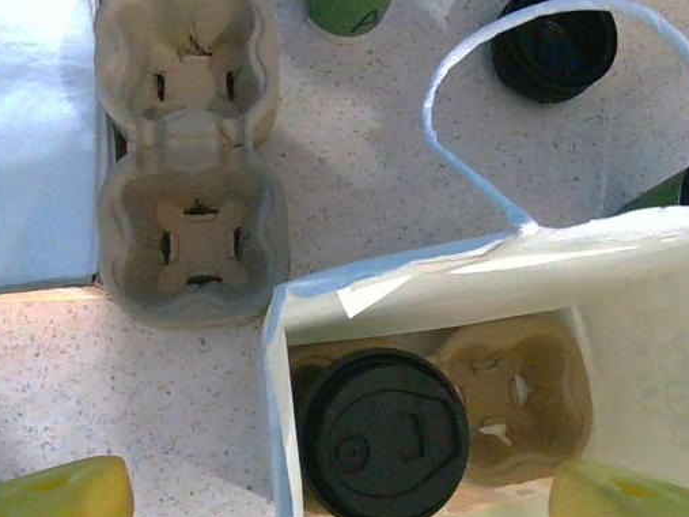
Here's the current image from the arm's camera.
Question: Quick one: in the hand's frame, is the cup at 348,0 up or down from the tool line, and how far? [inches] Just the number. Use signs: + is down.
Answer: -3.4

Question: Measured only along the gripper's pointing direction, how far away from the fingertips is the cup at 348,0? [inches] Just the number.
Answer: 13.2

